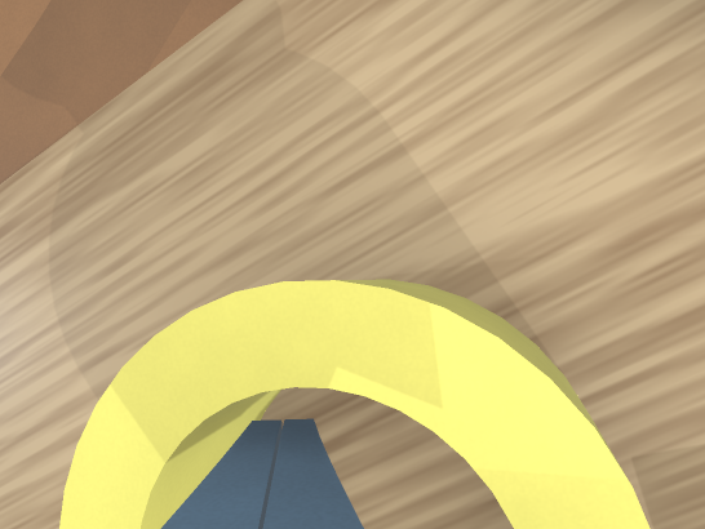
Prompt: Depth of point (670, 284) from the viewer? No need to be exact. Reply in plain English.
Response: It's about 13 cm away.

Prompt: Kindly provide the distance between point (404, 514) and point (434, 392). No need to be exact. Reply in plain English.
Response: Just about 7 cm.

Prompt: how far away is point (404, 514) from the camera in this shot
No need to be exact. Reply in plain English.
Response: 14 cm.

